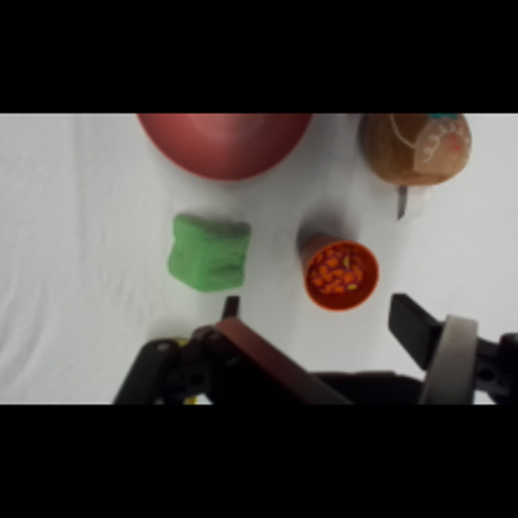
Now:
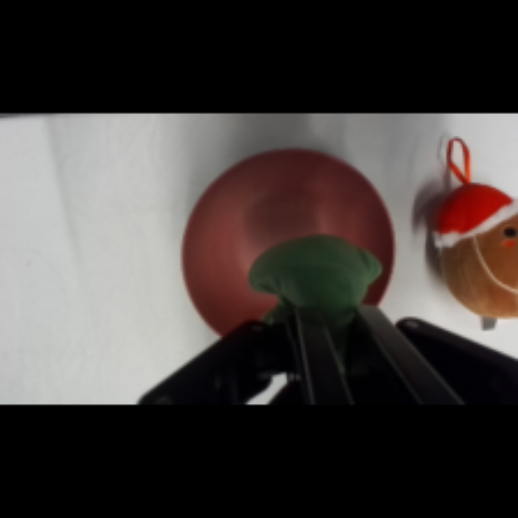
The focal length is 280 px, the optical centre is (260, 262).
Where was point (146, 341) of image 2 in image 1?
[94, 172]
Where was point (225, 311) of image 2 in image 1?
[166, 135]
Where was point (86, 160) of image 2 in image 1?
out of view
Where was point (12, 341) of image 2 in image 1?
out of view
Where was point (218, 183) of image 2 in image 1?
out of view
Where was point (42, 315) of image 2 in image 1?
out of view
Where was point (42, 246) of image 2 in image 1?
out of view
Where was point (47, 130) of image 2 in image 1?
out of view
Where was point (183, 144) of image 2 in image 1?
out of view
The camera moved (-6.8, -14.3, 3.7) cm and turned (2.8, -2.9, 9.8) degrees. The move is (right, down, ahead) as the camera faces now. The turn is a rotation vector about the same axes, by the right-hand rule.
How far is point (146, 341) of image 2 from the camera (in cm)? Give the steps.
Same point in image 1: (94, 172)
Lens distortion: small
Corrected for the turn = (94, 172) rotated by (-2.8, 2.9, -9.8) degrees = (103, 216)
Disparity in y = 216 − 341 = -125 px
Pixels from centre = 216 − 262 = -46 px
Depth = (focal length × move down − pixels from centre × move ahead) / disparity = (280 × (-14.3) − (-46) × 3.7) / (-125) = (-4004 − (-170.2)) / (-125) = -3833.8 / (-125) = 30.7 cm
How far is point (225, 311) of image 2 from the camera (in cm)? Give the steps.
Same point in image 1: (166, 135)
Lens distortion: small
Corrected for the turn = (166, 135) rotated by (-2.8, 2.9, -9.8) degrees = (165, 169)
Disparity in y = 169 − 311 = -142 px
Pixels from centre = 169 − 262 = -93 px
Depth = (focal length × move down − pixels from centre × move ahead) / disparity = (280 × (-14.3) − (-93) × 3.7) / (-142) = (-4004 − (-344.1)) / (-142) = -3659.9 / (-142) = 25.8 cm
